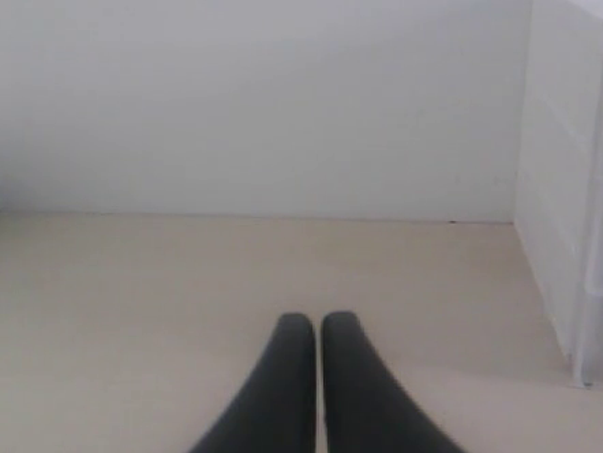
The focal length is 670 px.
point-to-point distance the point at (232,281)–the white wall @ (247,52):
21.8 centimetres.
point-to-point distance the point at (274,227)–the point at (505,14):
30.1 centimetres.
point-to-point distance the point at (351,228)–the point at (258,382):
59.6 centimetres.
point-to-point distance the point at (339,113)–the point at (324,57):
5.6 centimetres.
